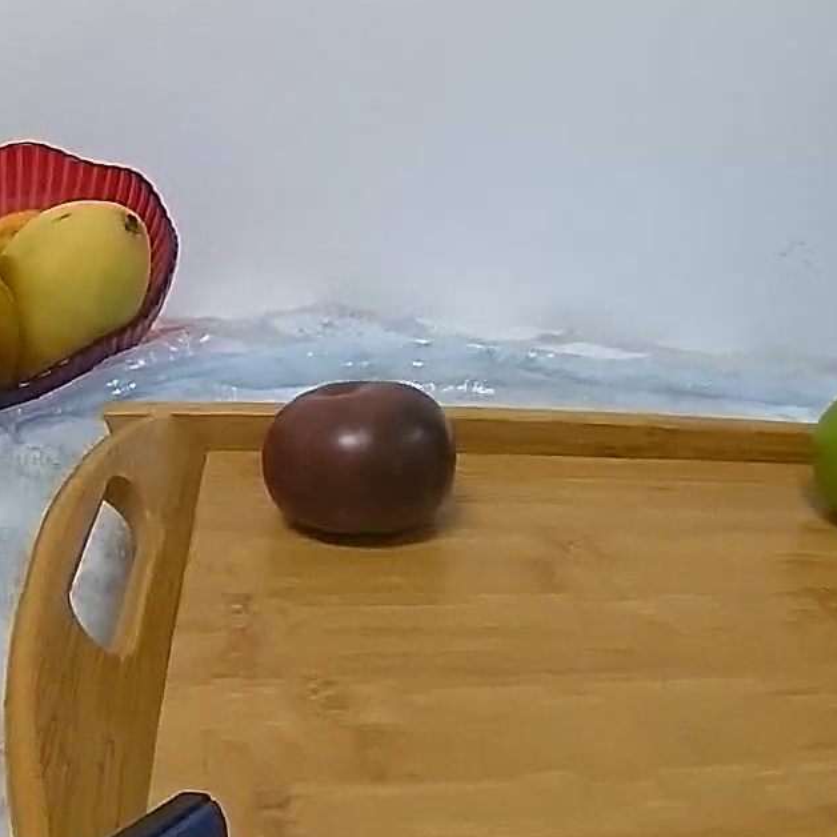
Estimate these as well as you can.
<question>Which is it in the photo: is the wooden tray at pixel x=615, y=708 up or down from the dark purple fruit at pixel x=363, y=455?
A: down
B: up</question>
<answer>A</answer>
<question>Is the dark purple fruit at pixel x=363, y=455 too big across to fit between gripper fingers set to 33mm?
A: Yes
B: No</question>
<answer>A</answer>
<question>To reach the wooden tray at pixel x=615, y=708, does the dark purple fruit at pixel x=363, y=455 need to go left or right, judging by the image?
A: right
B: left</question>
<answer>A</answer>
